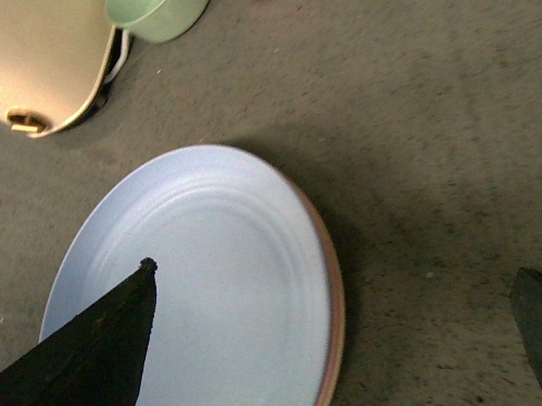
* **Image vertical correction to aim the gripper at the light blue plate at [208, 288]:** down
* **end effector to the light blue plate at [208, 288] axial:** 0.131 m
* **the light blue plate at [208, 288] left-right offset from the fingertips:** 0.064 m to the left
